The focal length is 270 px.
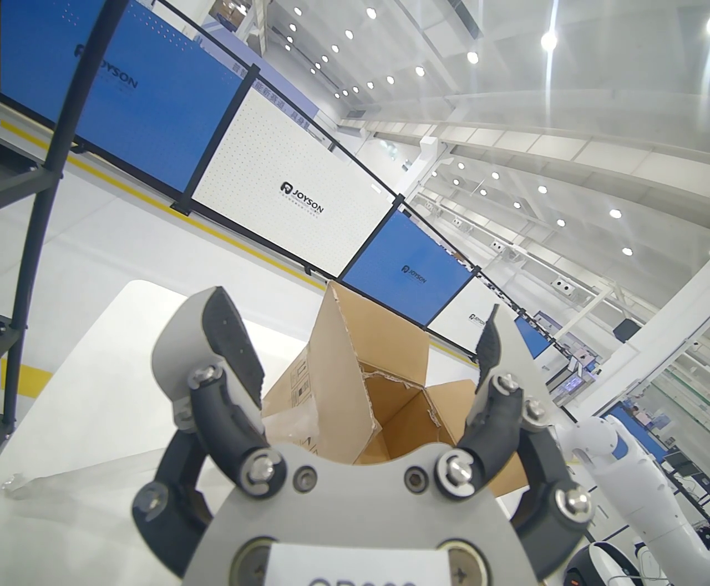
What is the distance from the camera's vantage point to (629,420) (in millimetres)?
4478

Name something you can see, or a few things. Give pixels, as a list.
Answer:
- box (361,377)

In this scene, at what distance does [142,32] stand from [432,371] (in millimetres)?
3494

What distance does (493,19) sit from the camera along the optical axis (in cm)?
418.6

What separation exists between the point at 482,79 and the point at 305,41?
488.5 centimetres

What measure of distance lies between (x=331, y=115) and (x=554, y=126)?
18.648 ft

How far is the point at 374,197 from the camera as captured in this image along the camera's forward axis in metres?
2.387

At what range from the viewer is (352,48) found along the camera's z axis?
644.9 centimetres

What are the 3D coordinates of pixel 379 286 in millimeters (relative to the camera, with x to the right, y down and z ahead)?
(202, -75, 2909)

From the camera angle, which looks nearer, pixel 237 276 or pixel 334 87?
pixel 237 276

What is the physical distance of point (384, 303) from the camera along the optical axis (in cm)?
305.8

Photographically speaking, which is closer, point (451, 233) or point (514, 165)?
point (514, 165)

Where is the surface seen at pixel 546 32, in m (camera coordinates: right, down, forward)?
(2.994, -4.227, 3.828)

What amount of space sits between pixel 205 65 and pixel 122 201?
3.470 ft

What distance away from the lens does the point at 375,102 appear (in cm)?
756.4

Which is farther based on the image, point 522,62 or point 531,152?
point 531,152

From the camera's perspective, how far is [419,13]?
15.826ft

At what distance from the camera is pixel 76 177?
59.79 inches
